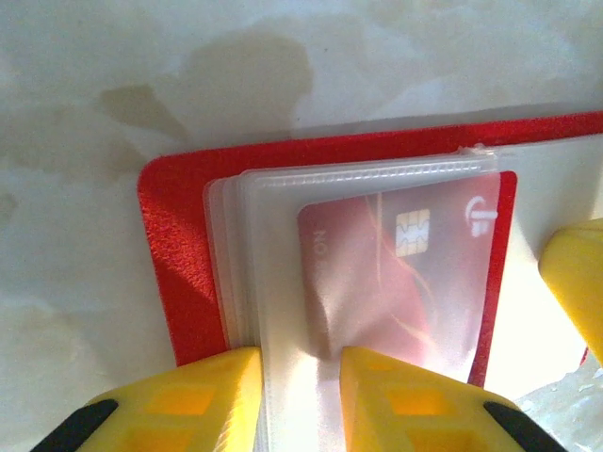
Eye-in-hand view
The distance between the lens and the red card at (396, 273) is 9 cm.
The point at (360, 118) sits 8 cm from the camera.
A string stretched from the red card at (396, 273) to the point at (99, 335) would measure 7 cm.
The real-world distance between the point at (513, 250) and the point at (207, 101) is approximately 9 cm.
